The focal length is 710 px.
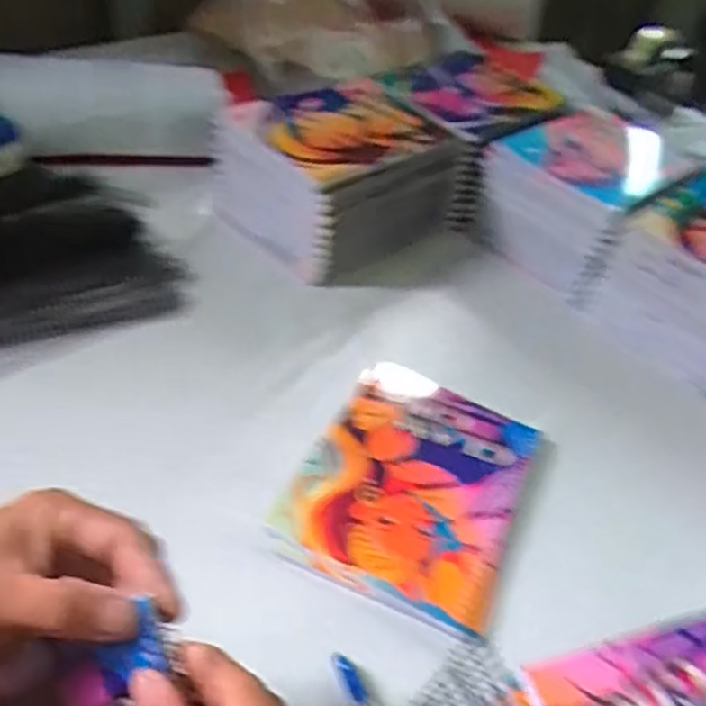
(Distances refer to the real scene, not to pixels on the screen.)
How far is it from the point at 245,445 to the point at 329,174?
0.832 feet

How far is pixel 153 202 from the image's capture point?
735 mm

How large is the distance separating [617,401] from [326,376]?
1.010 feet

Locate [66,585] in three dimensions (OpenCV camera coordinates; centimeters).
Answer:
(-10.9, 8.8, 27.1)

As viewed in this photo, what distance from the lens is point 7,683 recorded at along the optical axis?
31.1cm

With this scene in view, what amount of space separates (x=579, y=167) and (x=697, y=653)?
506mm

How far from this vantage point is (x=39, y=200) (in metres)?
0.697

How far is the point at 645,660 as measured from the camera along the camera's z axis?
355 millimetres

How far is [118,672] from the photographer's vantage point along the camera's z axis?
0.276 m

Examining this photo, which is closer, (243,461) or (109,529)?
(109,529)

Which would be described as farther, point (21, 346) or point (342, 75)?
point (342, 75)

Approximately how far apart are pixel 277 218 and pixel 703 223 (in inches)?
15.67

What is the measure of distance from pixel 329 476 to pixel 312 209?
24.6cm

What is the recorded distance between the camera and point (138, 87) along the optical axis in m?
0.756

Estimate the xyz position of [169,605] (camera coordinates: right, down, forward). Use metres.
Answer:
(-0.072, 0.099, 0.279)

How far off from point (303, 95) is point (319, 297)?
216mm

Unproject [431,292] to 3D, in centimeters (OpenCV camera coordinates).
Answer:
(8.0, -6.2, 72.5)

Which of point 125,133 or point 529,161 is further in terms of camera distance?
point 125,133

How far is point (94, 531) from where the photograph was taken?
0.292 metres

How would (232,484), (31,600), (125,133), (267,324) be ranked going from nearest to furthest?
(31,600)
(232,484)
(267,324)
(125,133)

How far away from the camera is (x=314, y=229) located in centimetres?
64.7

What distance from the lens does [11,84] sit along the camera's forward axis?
31.49 inches

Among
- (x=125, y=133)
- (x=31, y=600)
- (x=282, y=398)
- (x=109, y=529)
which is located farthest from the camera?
(x=125, y=133)
